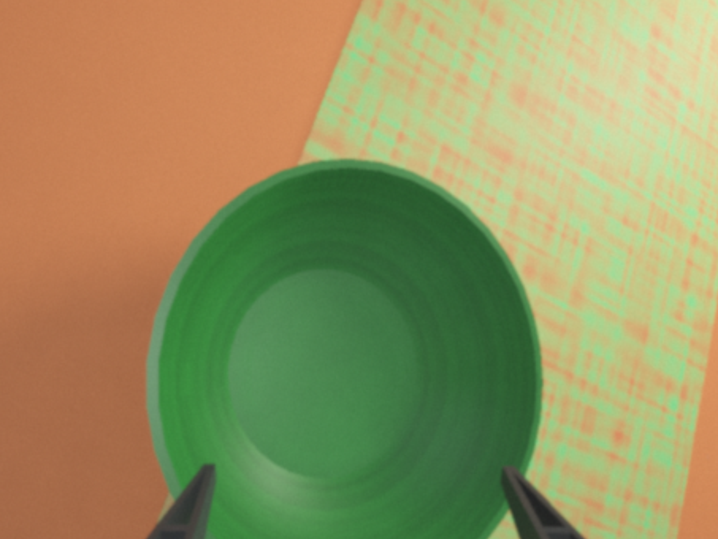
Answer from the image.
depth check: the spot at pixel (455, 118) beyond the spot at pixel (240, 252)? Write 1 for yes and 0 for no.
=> 1
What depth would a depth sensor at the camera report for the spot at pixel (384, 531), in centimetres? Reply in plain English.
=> I'd estimate 20.9 cm.
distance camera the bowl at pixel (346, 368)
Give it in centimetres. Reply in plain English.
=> About 22.6 cm.
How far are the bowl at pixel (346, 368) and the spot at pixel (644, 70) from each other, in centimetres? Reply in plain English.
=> My estimate is 22.2 cm.
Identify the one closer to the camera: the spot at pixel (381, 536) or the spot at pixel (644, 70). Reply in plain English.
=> The spot at pixel (381, 536) is the nearer one.
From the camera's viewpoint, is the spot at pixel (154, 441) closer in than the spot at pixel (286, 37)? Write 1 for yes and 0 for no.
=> 1
